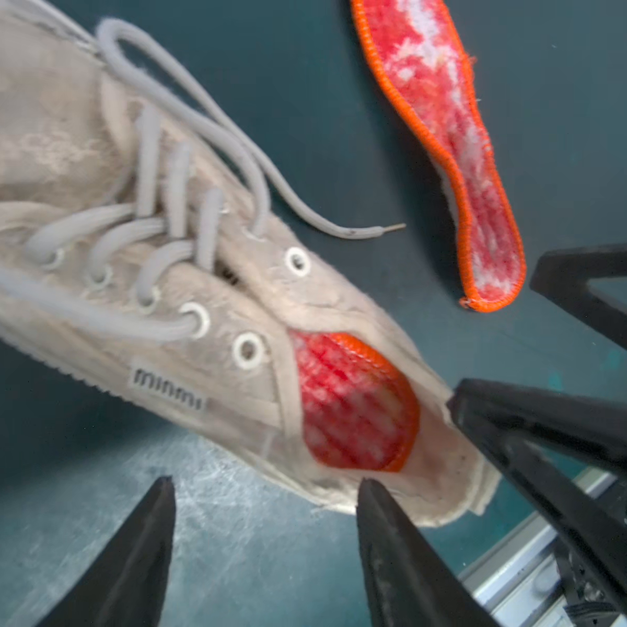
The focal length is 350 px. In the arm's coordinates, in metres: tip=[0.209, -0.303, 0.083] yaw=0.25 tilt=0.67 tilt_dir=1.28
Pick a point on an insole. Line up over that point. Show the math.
Insole: pixel (351, 402)
Where the gripper would land: (209, 438)
Gap right in the image ≈ 0.034 m
Gap up in the image ≈ 0.022 m
Image right, in the arm's axes = (cos(yaw), sin(yaw)) = (cos(0.25), sin(0.25)) = (0.969, 0.247)
Image up, in the arm's axes = (-sin(yaw), cos(yaw)) = (-0.247, 0.969)
Move = gap right · image right + gap up · image up = 0.034 · (0.969, 0.247) + 0.022 · (-0.247, 0.969) = (0.028, 0.030) m
Target = tip + move = (0.209, -0.303) + (0.028, 0.030) = (0.237, -0.273) m
Length of the move = √(0.028² + 0.030²) = 0.041 m
Lined up to begin with (within 0.02 m)? 0.041 ≥ 0.02, so no
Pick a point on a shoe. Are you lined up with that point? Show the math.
Shoe: pixel (96, 245)
Where the gripper would land: (209, 438)
Gap right in the image ≈ -0.046 m
Gap up in the image ≈ 0.066 m
Image right, in the arm's axes = (cos(yaw), sin(yaw)) = (cos(0.25), sin(0.25)) = (0.969, 0.247)
Image up, in the arm's axes = (-sin(yaw), cos(yaw)) = (-0.247, 0.969)
Move = gap right · image right + gap up · image up = -0.046 · (0.969, 0.247) + 0.066 · (-0.247, 0.969) = (-0.061, 0.053) m
Target = tip + move = (0.209, -0.303) + (-0.061, 0.053) = (0.148, -0.250) m
Length of the move = √((-0.061)² + 0.053²) = 0.081 m
Lined up (within 0.02 m)? 0.081 ≥ 0.02, so no
